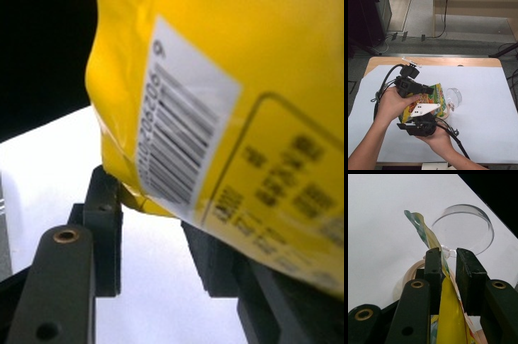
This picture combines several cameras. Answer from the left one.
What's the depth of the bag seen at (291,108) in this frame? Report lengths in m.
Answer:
It's 0.050 metres away.
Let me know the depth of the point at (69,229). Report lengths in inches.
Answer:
2.9 inches, roughly.
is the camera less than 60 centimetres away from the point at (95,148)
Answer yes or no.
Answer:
yes
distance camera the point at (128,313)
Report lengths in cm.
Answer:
Roughly 20.6 centimetres from the viewpoint.
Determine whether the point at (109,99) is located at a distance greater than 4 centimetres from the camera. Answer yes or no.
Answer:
yes
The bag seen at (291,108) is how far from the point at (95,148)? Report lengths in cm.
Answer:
Close to 28.1 centimetres.
